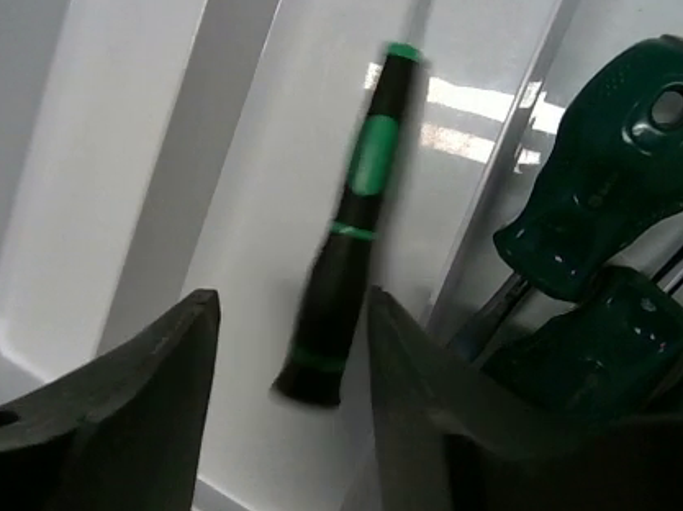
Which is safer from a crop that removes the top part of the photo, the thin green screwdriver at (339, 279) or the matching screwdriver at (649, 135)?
the thin green screwdriver
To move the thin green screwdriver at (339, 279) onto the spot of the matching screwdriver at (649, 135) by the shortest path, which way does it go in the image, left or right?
right
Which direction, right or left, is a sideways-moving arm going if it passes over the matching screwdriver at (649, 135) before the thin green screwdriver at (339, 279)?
left
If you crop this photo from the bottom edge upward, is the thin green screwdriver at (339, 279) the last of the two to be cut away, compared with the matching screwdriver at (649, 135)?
no
